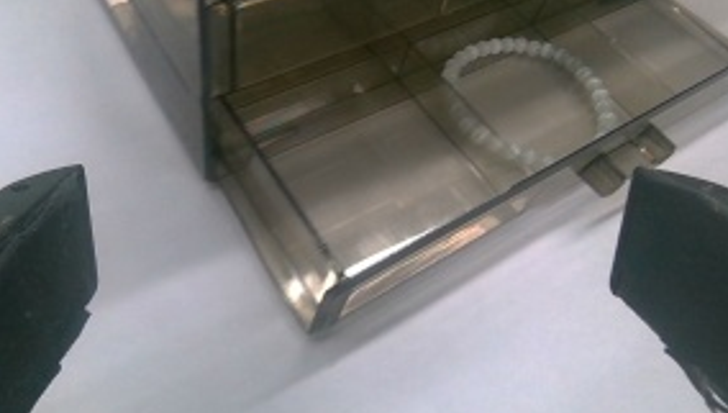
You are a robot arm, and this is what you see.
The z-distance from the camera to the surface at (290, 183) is 0.18 meters.
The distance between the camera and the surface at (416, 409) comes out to 0.15 meters.
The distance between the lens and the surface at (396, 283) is 0.16 meters.
